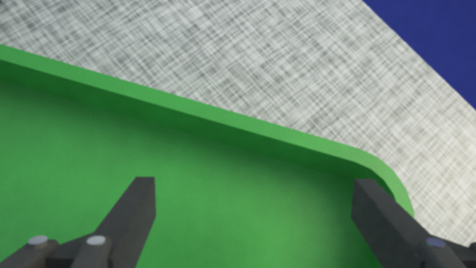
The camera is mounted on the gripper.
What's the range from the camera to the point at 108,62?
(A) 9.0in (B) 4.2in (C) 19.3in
(A) 9.0in
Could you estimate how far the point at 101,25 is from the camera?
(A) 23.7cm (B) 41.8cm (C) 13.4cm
(A) 23.7cm
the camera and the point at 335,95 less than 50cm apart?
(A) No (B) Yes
(B) Yes
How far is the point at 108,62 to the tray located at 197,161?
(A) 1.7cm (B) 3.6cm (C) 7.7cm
(C) 7.7cm
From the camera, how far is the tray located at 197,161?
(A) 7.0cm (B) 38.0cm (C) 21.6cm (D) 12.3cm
(C) 21.6cm
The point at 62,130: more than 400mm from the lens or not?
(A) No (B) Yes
(A) No
